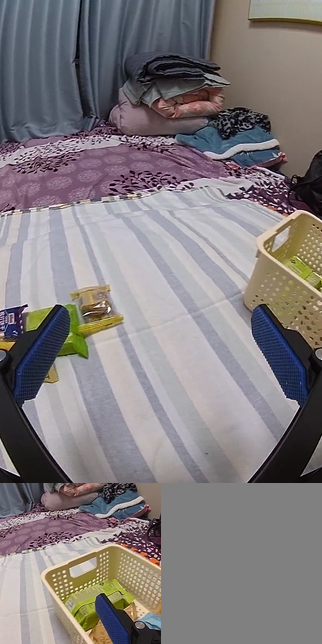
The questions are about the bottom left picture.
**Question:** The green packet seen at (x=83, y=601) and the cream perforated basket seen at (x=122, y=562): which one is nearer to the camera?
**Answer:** the green packet

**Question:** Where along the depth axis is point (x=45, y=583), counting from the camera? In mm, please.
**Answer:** around 227 millimetres

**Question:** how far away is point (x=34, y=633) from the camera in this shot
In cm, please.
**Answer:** around 25.2 centimetres

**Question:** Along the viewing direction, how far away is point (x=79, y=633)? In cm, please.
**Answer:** around 15.4 centimetres

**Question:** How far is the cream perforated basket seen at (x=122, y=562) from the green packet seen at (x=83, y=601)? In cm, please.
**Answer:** around 12.8 centimetres

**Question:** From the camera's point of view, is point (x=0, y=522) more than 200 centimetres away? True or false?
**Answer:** false

